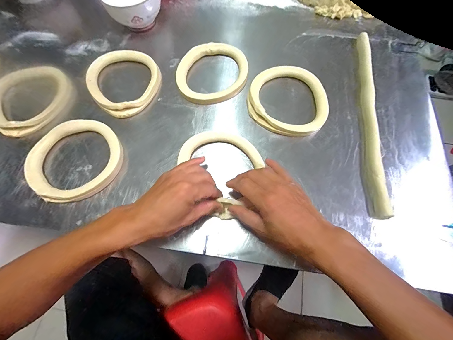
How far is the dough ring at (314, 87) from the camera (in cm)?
41.5
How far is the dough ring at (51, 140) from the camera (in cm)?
38.1
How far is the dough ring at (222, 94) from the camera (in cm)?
44.9
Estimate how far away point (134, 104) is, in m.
0.429
